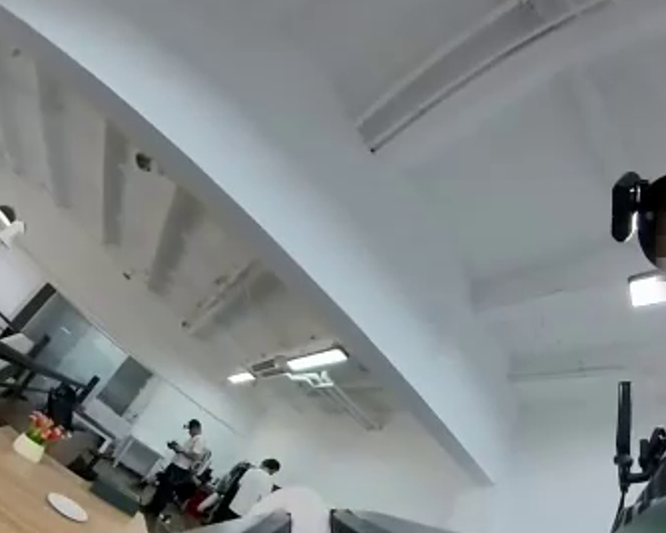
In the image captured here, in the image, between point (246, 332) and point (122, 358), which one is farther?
point (122, 358)

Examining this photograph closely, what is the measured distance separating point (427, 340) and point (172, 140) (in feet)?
6.19

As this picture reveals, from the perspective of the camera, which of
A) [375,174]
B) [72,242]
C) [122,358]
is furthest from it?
[122,358]

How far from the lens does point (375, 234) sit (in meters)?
2.03

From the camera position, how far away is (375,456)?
352.8 cm

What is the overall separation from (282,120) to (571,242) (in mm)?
2144

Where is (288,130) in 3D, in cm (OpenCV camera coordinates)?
(-26.0, -84.5, 189.2)

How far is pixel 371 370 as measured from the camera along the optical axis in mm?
1816

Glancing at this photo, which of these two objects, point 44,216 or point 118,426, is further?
point 44,216

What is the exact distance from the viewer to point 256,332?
16.764ft

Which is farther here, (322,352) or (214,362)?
(214,362)

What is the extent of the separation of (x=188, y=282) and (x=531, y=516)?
234.57 inches

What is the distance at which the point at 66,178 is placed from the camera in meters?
4.84

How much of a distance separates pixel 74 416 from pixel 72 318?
4903 millimetres

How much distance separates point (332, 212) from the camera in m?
1.84

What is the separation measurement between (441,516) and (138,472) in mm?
5863

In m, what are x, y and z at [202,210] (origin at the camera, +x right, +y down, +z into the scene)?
(-1.706, -0.808, 3.951)

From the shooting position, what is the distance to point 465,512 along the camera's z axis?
1.99 metres

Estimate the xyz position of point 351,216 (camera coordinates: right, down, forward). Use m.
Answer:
(0.117, -0.311, 1.944)

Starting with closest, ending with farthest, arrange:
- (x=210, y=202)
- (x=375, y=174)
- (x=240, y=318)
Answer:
(x=210, y=202), (x=375, y=174), (x=240, y=318)

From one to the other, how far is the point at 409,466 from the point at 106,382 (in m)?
7.16

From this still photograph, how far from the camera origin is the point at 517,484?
2033 mm

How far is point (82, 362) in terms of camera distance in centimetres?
573.4
